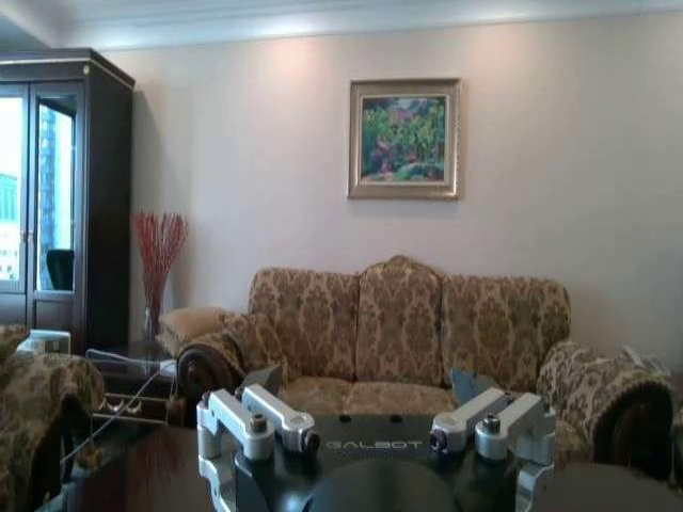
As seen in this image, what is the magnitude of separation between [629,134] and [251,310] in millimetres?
2688

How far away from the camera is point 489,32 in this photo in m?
2.463

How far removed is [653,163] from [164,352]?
3.412 meters

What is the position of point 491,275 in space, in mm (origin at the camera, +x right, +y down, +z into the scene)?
(1031, 74, 2413)

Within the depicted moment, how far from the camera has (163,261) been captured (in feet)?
8.713

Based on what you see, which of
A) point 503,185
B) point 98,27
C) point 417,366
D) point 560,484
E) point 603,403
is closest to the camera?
point 560,484

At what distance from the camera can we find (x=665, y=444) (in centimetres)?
140.9

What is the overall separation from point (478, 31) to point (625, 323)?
180.1 cm

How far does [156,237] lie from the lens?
2.664 metres

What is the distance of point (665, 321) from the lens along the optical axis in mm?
2234

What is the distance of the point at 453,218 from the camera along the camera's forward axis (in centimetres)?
247.1

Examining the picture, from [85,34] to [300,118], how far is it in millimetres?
2064

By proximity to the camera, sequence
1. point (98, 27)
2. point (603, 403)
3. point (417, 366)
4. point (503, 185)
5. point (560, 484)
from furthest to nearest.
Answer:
1. point (98, 27)
2. point (503, 185)
3. point (417, 366)
4. point (603, 403)
5. point (560, 484)

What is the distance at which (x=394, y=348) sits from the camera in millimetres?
2160

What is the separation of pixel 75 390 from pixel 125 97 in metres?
2.155

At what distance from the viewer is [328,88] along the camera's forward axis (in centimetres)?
262.5

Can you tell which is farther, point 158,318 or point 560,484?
point 158,318

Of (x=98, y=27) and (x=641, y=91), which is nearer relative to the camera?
(x=641, y=91)

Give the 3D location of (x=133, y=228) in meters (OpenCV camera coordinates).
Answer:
(-1.734, -0.203, 2.856)

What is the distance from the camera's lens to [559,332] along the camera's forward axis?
6.649ft

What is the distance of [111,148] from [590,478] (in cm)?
321.3

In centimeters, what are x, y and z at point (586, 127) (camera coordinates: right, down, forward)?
(165.9, -68.6, 234.6)
